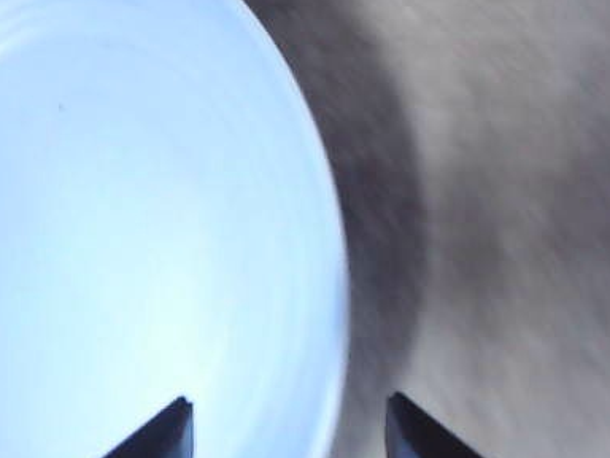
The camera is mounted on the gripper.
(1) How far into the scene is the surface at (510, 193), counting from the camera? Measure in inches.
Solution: I'd say 6.3 inches.
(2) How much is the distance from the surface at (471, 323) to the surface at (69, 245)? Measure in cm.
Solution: 12.0 centimeters or so.
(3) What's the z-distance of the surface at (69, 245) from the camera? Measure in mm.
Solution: Looks like 213 millimeters.
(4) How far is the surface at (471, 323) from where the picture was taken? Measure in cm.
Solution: That's 16.2 centimeters.
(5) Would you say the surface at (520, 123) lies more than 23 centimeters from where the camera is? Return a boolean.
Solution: False
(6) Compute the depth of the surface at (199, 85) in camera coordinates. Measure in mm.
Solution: 195 millimeters or so.
